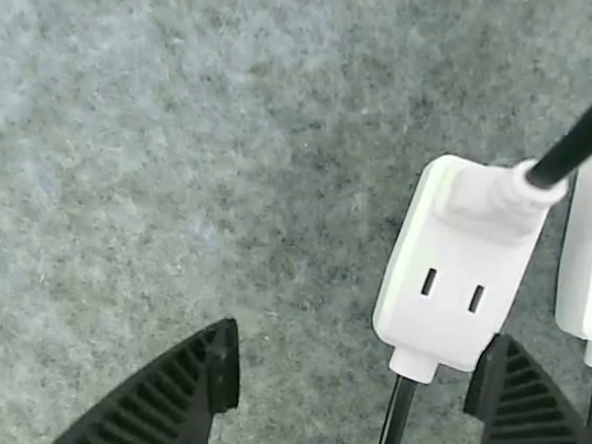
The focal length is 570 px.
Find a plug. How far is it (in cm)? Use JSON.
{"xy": [494, 197], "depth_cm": 11.8}
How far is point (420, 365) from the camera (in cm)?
14.9
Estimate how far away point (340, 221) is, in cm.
16.0
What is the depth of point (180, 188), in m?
0.160
